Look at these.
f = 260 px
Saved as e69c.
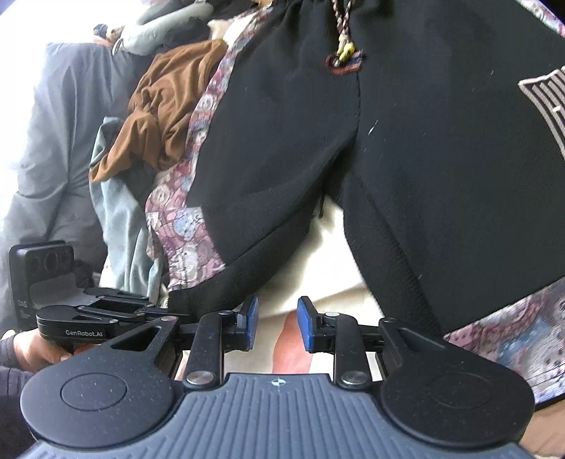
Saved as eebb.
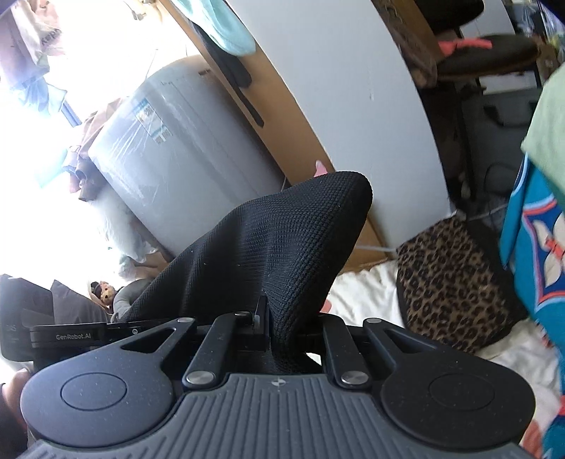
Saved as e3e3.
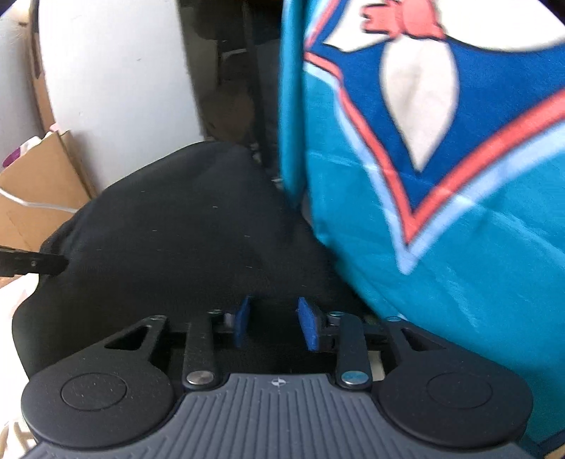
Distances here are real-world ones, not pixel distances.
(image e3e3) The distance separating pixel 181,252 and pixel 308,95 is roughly 0.14 m.
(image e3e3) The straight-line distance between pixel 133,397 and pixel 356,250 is 0.14 m.
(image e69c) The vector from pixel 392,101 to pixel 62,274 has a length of 0.37 m.
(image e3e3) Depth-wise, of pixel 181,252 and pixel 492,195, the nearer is pixel 492,195.
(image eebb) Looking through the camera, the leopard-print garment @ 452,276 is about 0.44 m away.
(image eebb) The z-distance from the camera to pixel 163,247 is 0.99 m.
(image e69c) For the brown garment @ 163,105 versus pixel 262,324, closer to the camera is pixel 262,324.
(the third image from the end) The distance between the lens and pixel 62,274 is 0.22 m.
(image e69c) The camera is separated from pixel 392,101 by 0.18 m.
